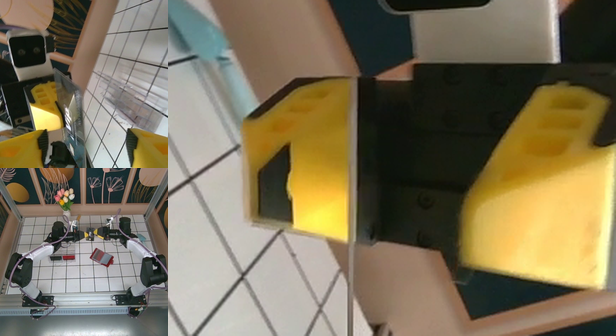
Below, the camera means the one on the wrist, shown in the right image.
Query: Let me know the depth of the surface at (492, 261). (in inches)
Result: 4.7 in
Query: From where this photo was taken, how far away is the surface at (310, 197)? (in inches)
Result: 6.4 in
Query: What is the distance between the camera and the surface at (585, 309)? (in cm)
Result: 72.2 cm
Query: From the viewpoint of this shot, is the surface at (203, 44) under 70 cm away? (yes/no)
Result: yes
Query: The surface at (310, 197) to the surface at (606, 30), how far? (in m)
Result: 0.152 m
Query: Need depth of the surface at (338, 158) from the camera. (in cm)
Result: 17.3 cm
